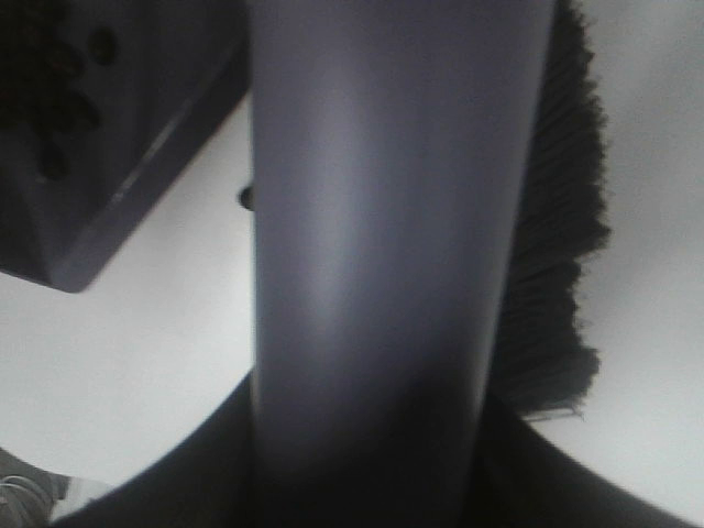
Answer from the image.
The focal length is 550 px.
1. Range to pixel (x=548, y=420)? Round it. Write numbers in words.
six inches
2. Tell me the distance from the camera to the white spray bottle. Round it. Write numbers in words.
no white spray bottle in view
3. Give the pixel coordinates of the bristles.
(x=550, y=275)
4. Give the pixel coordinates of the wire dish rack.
no wire dish rack visible
